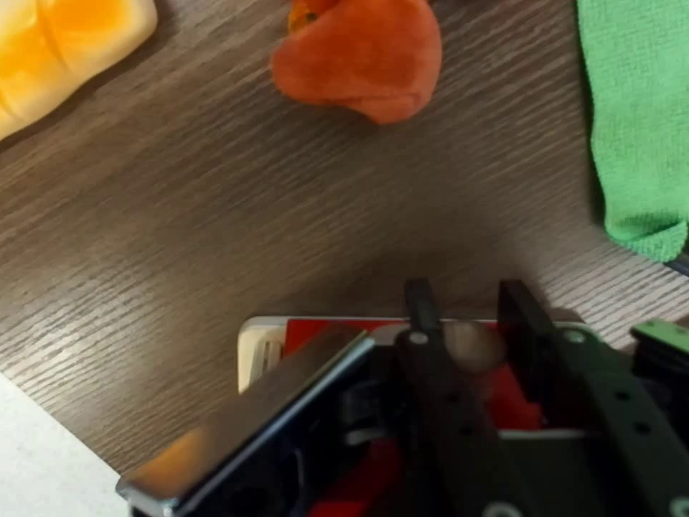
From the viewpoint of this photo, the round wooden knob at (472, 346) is 16 cm away.
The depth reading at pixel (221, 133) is 19 cm.
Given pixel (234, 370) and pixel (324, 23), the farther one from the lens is pixel (234, 370).
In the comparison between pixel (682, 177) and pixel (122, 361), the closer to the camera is pixel (682, 177).
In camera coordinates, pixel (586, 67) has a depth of 18 cm.
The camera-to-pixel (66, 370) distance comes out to 23 cm.
